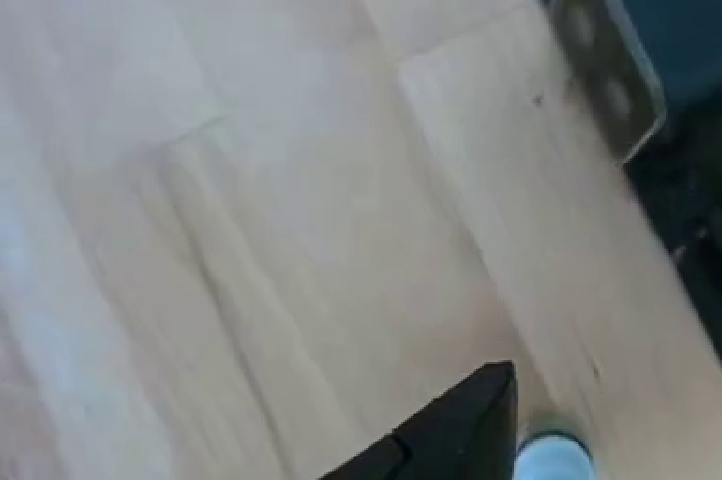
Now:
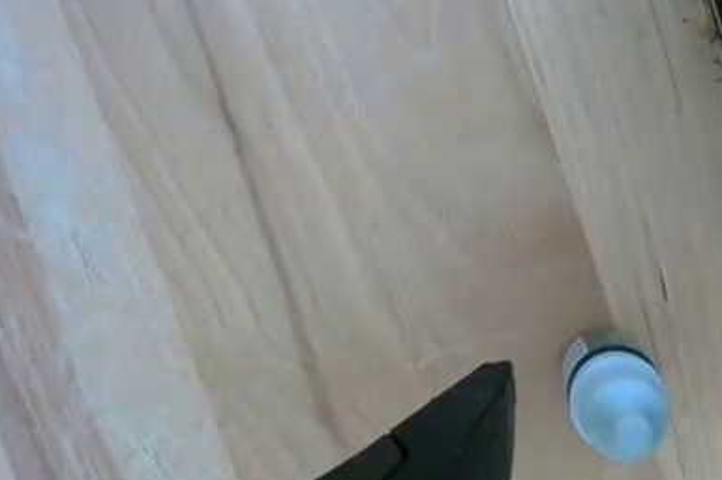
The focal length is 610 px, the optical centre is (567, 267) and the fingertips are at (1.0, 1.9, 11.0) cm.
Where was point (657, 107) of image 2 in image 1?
[568, 216]
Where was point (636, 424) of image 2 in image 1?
out of view
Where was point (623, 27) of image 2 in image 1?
[529, 154]
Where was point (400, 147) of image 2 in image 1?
[351, 279]
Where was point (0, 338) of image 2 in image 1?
out of view
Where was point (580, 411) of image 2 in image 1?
out of view
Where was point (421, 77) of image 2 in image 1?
[362, 218]
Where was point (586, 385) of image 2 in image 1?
[520, 470]
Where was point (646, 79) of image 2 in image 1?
[554, 194]
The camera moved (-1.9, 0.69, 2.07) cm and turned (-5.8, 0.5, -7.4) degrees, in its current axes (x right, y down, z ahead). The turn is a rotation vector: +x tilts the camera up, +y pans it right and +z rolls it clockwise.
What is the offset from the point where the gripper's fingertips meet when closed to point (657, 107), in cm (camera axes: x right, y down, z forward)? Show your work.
Same point in image 1: (568, 216)
Lens distortion: small
Corrected for the turn = (568, 216) rotated by (5.8, -0.5, 7.4) degrees = (573, 153)
Shift in x = 573 - 657 = -84 px
Pixels from centre = 573 - 567 = 6 px
Depth = (focal length × move right - pixels from centre × move ahead) / shift = (610 × (-1.9) - 6 × 2.07) / (-84) = (-1159 - 12.42) / (-84) = -1171.42 / (-84) = 13.9 cm
Right of the camera = (x - centre x) × depth / focal length = (657 - 567) × 13.9 / 610 = 2.1 cm
Down from the camera = (y - centre y) × depth / focal length = (107 - 267) × 13.9 / 610 = -3.6 cm
Offset = (right, down, depth) - fingertips = (2.1, -3.6, 13.9) - (1.0, 1.9, 11.0) = (1.1, -5.5, 2.9) cm
Between the fingers? no
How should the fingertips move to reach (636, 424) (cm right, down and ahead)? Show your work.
Same point in image 1: out of view, so can't triangulate
Depth ≈ 9.9 cm
Right of the camera = (x - centre x) × depth / focal length = (636 - 567) × 9.9 / 610 = 1.1 cm
Down from the camera = (y - centre y) × depth / focal length = (424 - 267) × 9.9 / 610 = 2.5 cm
Offset = (right, down, depth) - fingertips = (1.1, 2.5, 9.9) - (1.0, 1.9, 11.0) = (0.1, 0.6, -1.1) cm
Between the fingers? yes
